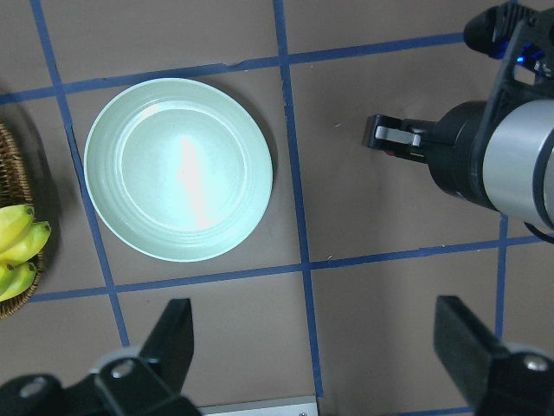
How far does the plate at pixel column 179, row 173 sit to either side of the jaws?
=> Left by 13.3 cm.
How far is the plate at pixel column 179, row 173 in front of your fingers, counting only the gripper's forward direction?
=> 29.4 cm.
